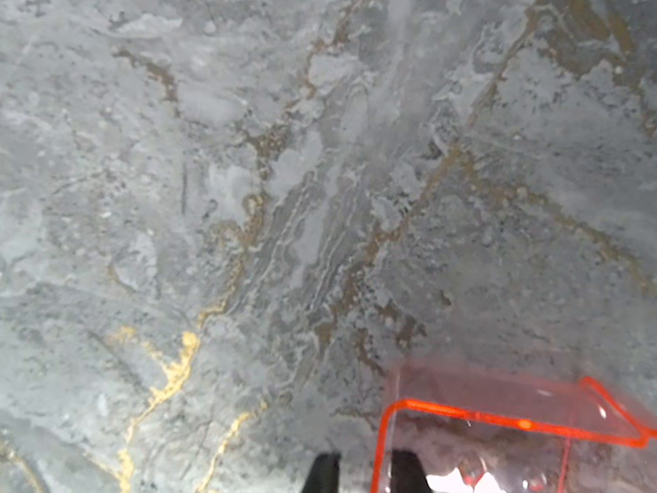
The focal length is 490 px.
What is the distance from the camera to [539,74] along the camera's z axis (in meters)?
0.11

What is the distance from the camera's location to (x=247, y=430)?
12.6 cm

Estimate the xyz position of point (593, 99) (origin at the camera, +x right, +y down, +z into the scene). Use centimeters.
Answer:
(6.3, -3.3, 10.9)

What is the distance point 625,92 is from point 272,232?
0.09 m

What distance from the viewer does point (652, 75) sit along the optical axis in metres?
0.11

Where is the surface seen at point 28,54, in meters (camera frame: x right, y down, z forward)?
(-0.070, -0.042, 0.118)

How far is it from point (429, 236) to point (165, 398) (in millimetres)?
74

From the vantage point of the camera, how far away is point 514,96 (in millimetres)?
111

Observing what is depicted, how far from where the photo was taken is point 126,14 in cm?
11.5

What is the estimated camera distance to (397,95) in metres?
0.11

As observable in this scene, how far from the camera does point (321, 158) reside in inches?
4.57

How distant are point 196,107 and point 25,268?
5.4cm

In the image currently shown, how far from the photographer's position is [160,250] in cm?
12.2

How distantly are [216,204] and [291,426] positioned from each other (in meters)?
0.05

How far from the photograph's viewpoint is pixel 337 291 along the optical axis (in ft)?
0.39

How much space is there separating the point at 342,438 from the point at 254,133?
7.2 cm

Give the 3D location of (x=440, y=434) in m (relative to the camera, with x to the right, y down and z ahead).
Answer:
(0.028, 0.042, 0.122)

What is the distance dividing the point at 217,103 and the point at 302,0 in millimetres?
30
